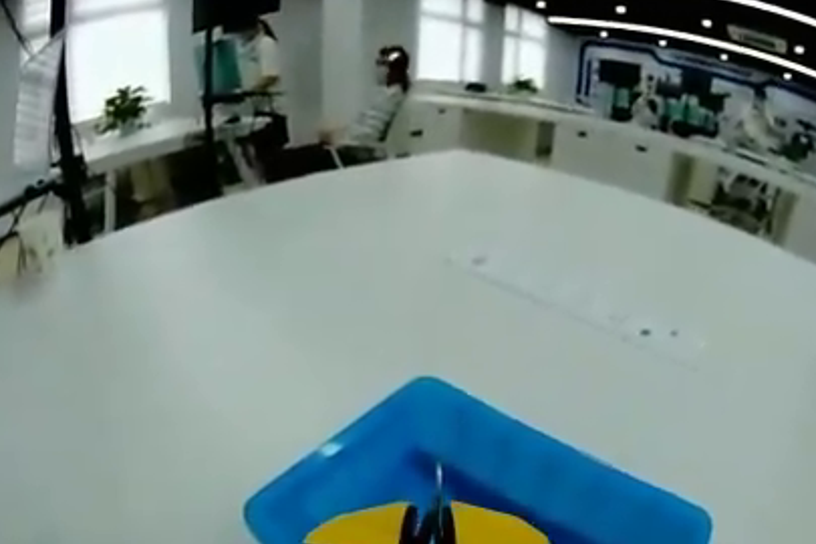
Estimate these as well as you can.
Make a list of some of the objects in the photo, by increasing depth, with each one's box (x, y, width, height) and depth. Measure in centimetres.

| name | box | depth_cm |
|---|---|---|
| white power strip | [447, 250, 258, 117] | 39.1 |
| white desk | [83, 115, 183, 119] | 151.5 |
| green potted plant | [99, 87, 52, 46] | 219.9 |
| computer monitor | [681, 69, 30, 30] | 390.3 |
| computer monitor | [598, 58, 45, 31] | 445.9 |

